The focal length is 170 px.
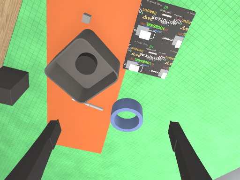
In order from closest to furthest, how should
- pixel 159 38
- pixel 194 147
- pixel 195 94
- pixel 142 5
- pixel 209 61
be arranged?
pixel 142 5 < pixel 159 38 < pixel 209 61 < pixel 195 94 < pixel 194 147

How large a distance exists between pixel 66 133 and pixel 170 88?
412mm

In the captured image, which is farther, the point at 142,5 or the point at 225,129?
the point at 225,129

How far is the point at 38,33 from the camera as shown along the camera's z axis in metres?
0.440

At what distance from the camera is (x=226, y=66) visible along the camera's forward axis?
1.505ft

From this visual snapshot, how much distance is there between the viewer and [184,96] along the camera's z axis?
522 millimetres

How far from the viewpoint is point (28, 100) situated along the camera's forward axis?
572mm

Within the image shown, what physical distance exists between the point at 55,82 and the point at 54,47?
0.094 meters

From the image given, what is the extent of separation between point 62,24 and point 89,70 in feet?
0.426

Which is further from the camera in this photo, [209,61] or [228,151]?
[228,151]

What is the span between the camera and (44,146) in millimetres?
131

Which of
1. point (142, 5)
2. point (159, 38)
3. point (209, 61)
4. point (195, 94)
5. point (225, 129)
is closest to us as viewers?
point (142, 5)

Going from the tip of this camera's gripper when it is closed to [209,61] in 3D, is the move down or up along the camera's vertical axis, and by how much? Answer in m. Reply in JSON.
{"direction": "up", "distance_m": 0.107}

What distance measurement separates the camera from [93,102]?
1.835 ft

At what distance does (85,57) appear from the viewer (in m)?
0.442

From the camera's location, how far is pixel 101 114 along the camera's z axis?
58.6 cm

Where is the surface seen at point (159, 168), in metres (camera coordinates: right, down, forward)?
(0.168, 0.331, 0.741)

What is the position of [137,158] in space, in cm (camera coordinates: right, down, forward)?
(7.2, 28.0, 71.4)

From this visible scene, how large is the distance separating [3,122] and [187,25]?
0.680m

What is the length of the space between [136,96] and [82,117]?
20.4 cm

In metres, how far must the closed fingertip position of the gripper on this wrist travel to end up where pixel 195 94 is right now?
0.424

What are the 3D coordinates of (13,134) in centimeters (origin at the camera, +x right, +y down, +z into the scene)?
(-41.1, 17.1, 67.7)

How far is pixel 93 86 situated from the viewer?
509mm

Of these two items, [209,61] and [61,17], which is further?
[209,61]

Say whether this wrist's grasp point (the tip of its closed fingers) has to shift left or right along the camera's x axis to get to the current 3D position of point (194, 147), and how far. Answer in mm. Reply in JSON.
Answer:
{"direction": "right", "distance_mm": 282}

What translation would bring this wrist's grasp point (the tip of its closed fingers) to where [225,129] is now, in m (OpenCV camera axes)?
(0.360, 0.099, 0.430)

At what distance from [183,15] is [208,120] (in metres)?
0.358
